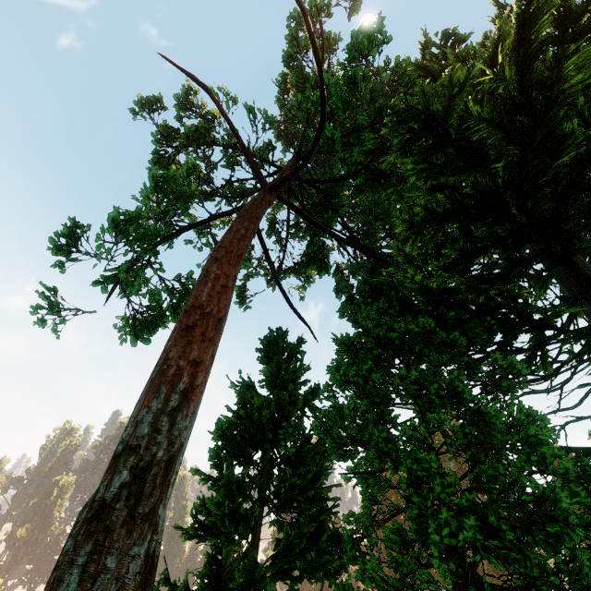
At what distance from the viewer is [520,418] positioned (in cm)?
926

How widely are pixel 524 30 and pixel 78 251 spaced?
59.3 ft

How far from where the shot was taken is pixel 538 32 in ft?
23.0

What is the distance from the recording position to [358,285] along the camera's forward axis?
54.1 ft

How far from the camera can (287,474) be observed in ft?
32.0

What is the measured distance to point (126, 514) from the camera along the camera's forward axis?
155 inches

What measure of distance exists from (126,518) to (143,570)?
64 cm

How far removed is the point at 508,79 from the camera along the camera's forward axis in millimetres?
7352

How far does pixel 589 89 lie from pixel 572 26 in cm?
301

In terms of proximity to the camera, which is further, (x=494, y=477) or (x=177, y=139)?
(x=177, y=139)

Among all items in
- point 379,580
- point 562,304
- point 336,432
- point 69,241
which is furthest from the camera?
point 69,241

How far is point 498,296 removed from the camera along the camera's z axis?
798 inches

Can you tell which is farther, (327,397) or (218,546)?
(327,397)

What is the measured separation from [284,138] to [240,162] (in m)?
10.8

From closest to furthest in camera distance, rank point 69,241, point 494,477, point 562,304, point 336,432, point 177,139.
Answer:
point 494,477
point 336,432
point 562,304
point 69,241
point 177,139

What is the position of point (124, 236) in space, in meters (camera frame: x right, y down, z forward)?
(-6.64, -2.27, 11.45)

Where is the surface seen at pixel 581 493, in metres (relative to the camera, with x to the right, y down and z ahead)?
(6.82, 4.73, 7.05)

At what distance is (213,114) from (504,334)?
900 inches

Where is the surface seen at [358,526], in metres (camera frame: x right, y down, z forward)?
(1.97, 7.20, 9.20)

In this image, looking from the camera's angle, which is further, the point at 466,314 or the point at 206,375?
the point at 466,314

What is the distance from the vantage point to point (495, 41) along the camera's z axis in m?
12.5

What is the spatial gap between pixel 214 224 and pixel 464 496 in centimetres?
2490

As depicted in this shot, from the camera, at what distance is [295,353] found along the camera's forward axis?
1517 centimetres
